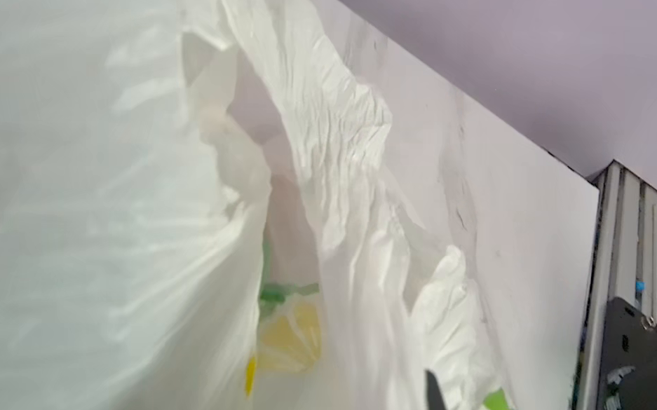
Which is nearest the camera out of the surface at 534,354 and the surface at 513,19?
The surface at 534,354
Estimate depth: the surface at 632,253. Roughly is fine.
Approximately 48 centimetres
Okay, the surface at 1,1 versus the surface at 610,118: which one's closer to the camera?
The surface at 1,1
How far away does the surface at 461,143 sit from the point where this was shot? Roughly is fine.
Approximately 49 centimetres
Looking at this photo, what's the depth of the surface at 556,181? Roughly is fine.
Approximately 50 centimetres
